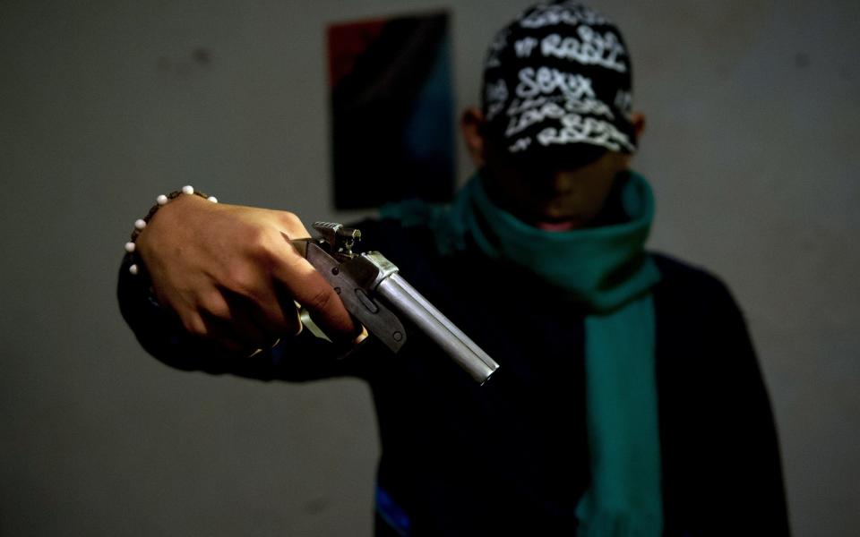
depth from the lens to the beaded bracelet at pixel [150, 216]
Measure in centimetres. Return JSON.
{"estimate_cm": 59.3}
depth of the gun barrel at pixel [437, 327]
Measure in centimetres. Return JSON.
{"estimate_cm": 53.0}
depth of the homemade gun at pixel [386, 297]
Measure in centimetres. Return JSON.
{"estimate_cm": 54.0}
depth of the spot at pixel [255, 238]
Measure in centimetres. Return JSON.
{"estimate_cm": 53.6}
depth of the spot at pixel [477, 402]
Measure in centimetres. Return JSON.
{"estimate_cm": 88.7}
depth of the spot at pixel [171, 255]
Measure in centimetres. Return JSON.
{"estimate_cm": 56.1}
